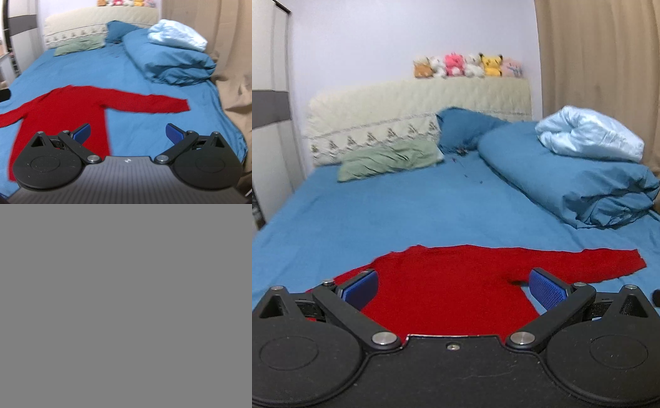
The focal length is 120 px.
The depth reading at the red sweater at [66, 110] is 52.2 cm.
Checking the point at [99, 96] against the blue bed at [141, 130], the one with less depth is the blue bed at [141, 130].
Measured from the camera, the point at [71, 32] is 134.1 cm away.
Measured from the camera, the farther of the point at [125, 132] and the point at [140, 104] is the point at [140, 104].
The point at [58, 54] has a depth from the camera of 124.5 cm.
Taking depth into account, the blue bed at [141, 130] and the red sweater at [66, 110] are 37.5 cm apart.
